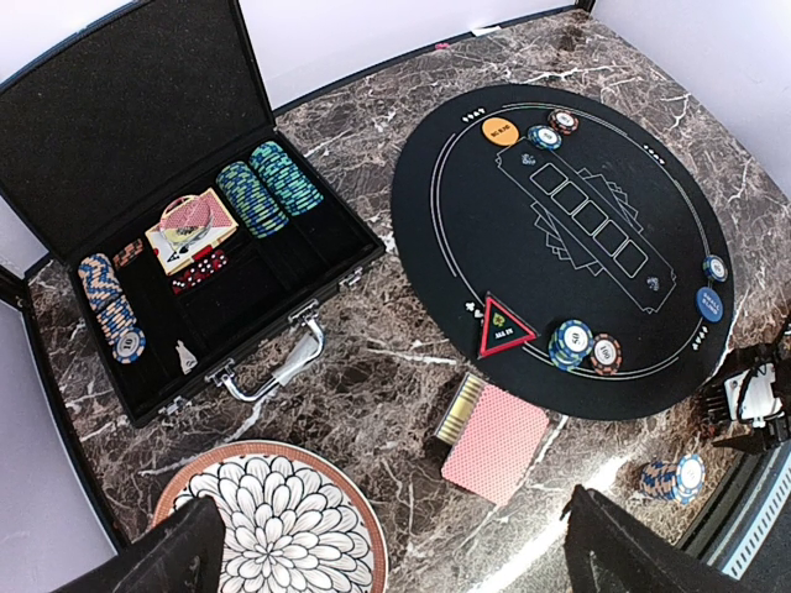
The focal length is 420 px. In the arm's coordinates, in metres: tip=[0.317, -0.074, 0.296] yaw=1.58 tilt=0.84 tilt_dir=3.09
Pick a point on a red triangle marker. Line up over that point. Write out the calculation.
Red triangle marker: at (507, 332)
Where the gripper would land: (372, 488)
Gap right in the image ≈ 0.133 m
Gap up in the image ≈ 0.144 m
Image right, in the arm's axes = (cos(yaw), sin(yaw)) = (cos(1.58), sin(1.58)) = (-0.009, 1.000)
Image up, in the arm's axes = (-sin(yaw), cos(yaw)) = (-1.000, -0.009)
Move = gap right × image right + gap up × image up = 0.133 × (-0.009, 1.000) + 0.144 × (-1.000, -0.009) = (-0.145, 0.132) m
Target = tip + move = (0.317, -0.074) + (-0.145, 0.132) = (0.172, 0.058) m
Distance to move = √((-0.145)² + 0.132²) = 0.196 m
Lined up before moving (within 0.02 m)? 0.196 ≥ 0.02, so no
